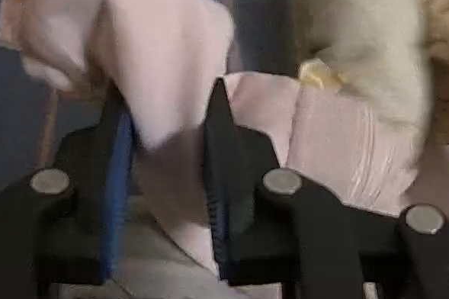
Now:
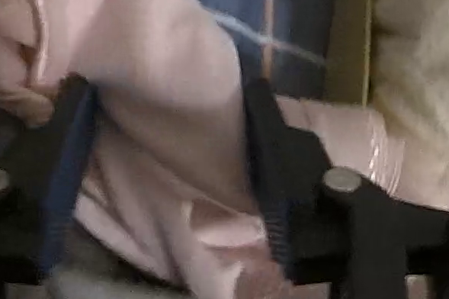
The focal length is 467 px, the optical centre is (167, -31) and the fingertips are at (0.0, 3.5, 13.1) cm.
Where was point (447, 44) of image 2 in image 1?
[356, 40]
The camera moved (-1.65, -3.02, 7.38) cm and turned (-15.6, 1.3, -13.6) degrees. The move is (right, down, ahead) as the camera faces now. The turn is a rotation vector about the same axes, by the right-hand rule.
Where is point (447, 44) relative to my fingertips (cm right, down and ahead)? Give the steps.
Same point in image 1: (356, 40)
Lens distortion: too large to triangulate
Depth ≈ 14.3 cm
Right of the camera ≈ 9.9 cm
Down from the camera ≈ 2.7 cm
Offset = (right, down, depth) - fingertips = (9.9, 2.7, 14.3) - (0.0, 3.5, 13.1) = (9.9, -0.8, 1.2) cm
If I closed now, would that point be between the fingertips? no
